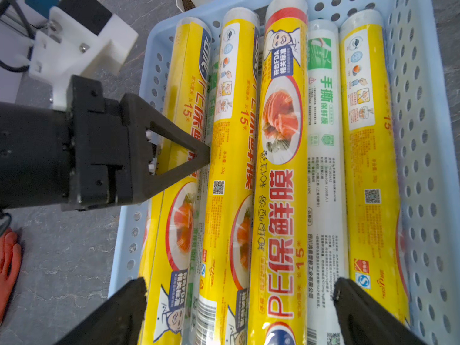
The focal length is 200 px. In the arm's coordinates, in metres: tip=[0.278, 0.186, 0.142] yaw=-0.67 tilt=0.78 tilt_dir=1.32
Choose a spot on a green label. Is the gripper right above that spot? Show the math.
Green label: at (323, 126)
Spot straight below the gripper: (264, 274)
Error right in the image ≈ 0.046 m
Error up in the image ≈ 0.111 m
Image right, in the arm's axes = (cos(yaw), sin(yaw)) = (cos(-0.67), sin(-0.67)) = (0.784, -0.621)
Image up, in the arm's axes = (-sin(yaw), cos(yaw)) = (0.621, 0.784)
Move = error right * image right + error up * image up = 0.046 * (0.784, -0.621) + 0.111 * (0.621, 0.784) = (0.105, 0.058) m
Target = tip + move = (0.278, 0.186) + (0.105, 0.058) = (0.383, 0.244) m
Length of the move = sqrt(0.105^2 + 0.058^2) = 0.120 m
Lined up (within 0.02 m)? 0.120 >= 0.02, so no
